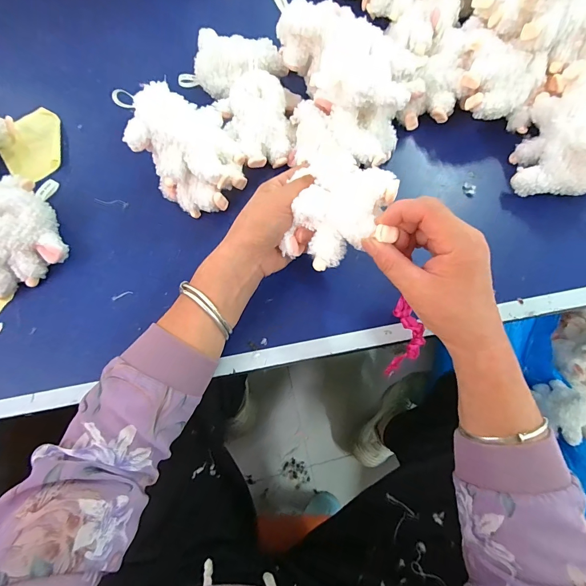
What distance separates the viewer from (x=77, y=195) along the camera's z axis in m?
0.446

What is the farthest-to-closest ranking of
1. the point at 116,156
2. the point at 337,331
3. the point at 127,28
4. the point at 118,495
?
1. the point at 127,28
2. the point at 116,156
3. the point at 337,331
4. the point at 118,495

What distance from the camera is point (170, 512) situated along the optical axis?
15.98 inches

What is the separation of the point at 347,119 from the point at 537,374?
66.4 centimetres

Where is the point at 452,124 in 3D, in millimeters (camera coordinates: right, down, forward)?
(204, -215, 431)

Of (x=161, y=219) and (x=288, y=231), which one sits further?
(x=161, y=219)

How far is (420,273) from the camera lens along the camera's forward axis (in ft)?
0.863

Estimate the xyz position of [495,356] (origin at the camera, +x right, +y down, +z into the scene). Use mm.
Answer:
(160, 50, 266)

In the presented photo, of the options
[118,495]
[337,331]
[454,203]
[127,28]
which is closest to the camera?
[118,495]

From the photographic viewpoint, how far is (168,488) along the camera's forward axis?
1.340 feet

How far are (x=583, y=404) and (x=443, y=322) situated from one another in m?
0.559

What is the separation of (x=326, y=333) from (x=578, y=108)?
36.2cm

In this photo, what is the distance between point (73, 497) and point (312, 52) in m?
0.510

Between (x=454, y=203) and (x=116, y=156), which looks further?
(x=116, y=156)

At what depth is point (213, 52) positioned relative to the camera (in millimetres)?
457

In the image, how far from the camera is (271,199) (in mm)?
314

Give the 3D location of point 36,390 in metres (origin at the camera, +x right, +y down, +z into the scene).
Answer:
(-0.278, 0.106, 0.373)

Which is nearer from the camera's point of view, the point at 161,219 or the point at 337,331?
the point at 337,331

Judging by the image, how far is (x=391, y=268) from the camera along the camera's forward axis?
0.894 ft

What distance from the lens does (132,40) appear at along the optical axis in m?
0.570

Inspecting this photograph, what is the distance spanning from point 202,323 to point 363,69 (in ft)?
1.014

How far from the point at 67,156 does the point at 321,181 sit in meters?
0.384

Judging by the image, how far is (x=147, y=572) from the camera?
0.380 metres
